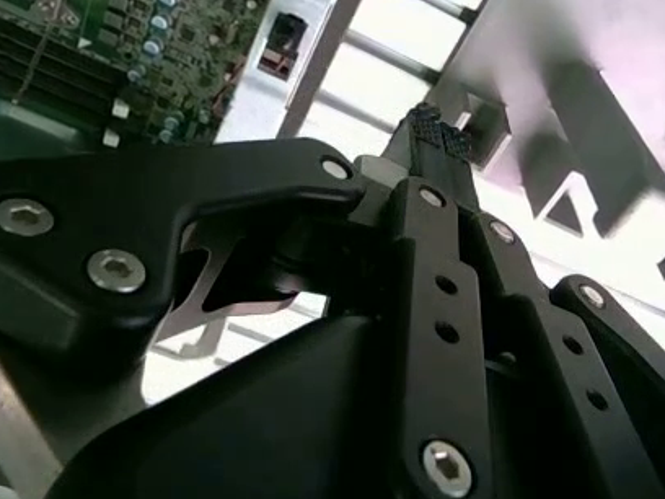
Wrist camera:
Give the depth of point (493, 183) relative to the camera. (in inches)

Approximately 15.6 inches.

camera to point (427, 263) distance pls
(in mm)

About 96 millimeters from the camera.

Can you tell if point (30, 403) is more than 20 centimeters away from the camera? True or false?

False

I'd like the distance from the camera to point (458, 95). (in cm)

34.7 centimeters or so.

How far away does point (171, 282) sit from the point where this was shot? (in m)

Close to 0.079 meters.

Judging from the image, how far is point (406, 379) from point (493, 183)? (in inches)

approx 13.4 inches

